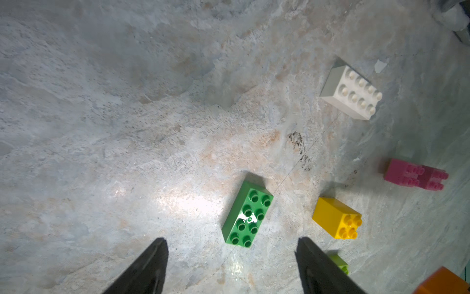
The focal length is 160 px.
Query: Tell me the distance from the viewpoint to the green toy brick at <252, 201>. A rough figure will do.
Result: 17 centimeters
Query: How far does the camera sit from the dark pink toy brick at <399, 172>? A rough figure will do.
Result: 23 centimeters
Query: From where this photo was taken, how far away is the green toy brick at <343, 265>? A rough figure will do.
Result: 25 centimeters
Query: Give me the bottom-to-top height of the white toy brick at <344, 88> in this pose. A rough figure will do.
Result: 2 centimeters
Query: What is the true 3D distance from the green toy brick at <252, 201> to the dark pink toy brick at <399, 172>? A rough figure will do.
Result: 22 centimeters
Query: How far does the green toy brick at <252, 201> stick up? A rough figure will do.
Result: 2 centimeters
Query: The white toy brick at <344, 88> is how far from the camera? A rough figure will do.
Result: 17 centimeters
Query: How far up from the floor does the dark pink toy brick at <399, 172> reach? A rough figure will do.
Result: 3 centimeters
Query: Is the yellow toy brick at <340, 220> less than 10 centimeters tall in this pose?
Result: yes
